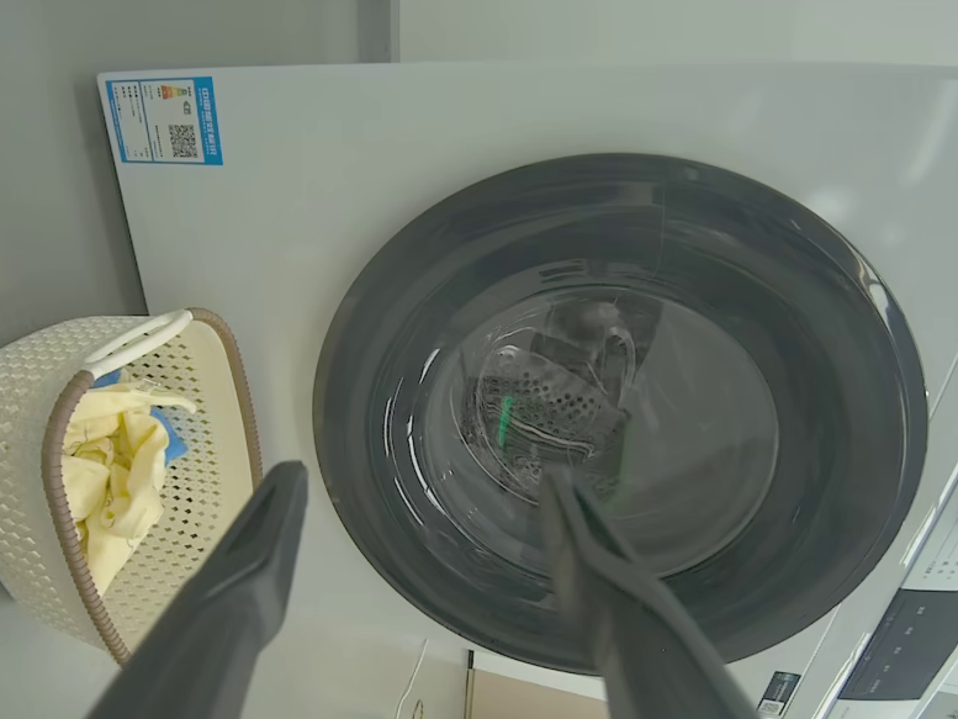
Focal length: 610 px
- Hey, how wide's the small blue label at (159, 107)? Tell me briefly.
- 0.065 metres
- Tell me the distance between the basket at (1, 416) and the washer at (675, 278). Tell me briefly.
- Looks like 0.472 metres.
